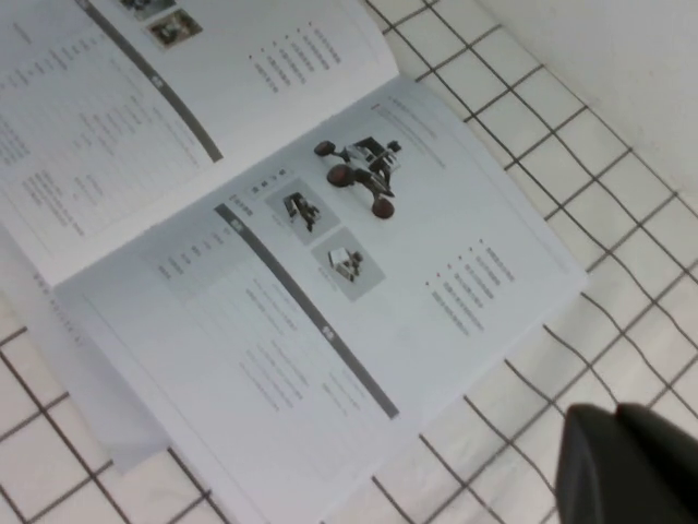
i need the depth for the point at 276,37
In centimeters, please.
45.9 cm

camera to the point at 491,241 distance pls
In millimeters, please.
454 mm

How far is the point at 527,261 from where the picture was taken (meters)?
0.455 m

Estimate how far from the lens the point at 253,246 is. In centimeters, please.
41.6 cm

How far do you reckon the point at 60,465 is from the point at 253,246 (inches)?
6.5 in

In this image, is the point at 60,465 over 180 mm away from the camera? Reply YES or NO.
YES

